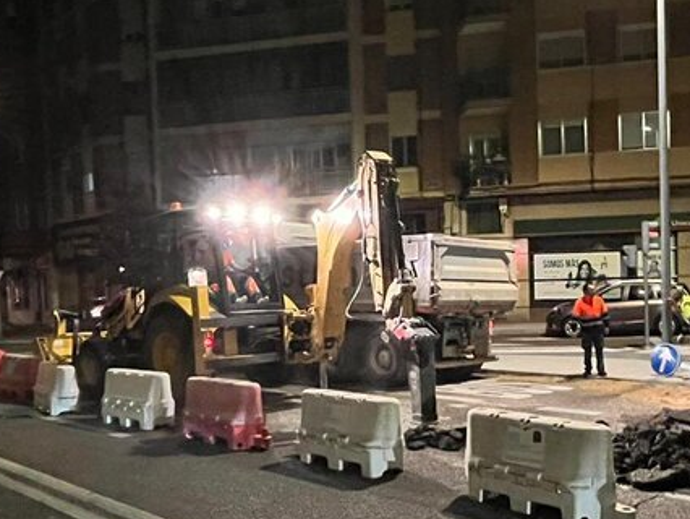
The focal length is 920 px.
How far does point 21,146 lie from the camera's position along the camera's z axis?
4697 centimetres

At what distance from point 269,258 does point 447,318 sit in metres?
2.91

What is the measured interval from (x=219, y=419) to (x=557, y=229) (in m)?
23.5

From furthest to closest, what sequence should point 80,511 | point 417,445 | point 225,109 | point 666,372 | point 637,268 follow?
point 225,109, point 637,268, point 666,372, point 417,445, point 80,511

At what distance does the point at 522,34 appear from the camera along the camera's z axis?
32.2 metres

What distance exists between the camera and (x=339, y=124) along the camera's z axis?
1428 inches

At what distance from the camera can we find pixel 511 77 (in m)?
32.6

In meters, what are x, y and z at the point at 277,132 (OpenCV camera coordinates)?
(-2.53, -4.99, 37.59)

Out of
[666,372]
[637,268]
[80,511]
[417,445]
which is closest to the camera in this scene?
[80,511]

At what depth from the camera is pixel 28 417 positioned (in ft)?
41.7

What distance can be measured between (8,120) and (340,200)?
126 feet

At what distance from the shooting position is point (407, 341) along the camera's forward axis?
41.5 ft

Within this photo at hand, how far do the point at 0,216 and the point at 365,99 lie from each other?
2293 centimetres

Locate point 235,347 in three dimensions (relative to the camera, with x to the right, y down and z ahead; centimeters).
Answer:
(-148, 124, 1310)

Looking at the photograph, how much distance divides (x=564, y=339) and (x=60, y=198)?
28835 mm

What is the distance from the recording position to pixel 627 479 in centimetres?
710

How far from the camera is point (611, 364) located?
52.2ft

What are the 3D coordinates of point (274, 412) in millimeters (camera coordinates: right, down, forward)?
(-847, 1913, 11590)

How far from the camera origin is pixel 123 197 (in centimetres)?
3735

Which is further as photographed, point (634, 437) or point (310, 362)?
point (310, 362)

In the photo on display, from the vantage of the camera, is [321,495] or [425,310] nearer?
[321,495]

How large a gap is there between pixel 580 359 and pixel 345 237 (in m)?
6.35

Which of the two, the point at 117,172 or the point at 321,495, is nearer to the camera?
the point at 321,495
